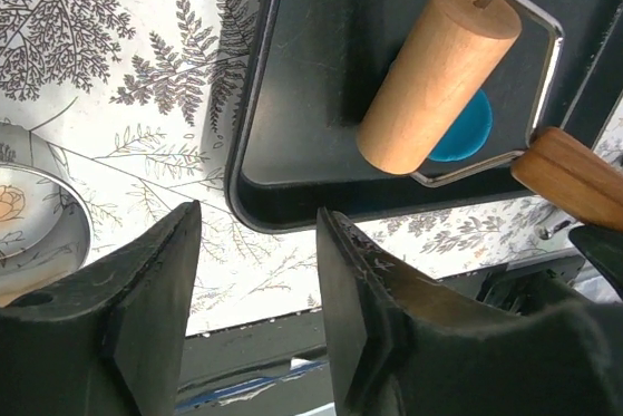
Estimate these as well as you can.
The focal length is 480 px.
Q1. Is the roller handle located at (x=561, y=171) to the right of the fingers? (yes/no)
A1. Yes.

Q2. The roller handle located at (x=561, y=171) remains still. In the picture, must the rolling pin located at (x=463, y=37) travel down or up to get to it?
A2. down

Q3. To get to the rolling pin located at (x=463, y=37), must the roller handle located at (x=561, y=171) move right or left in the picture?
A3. left

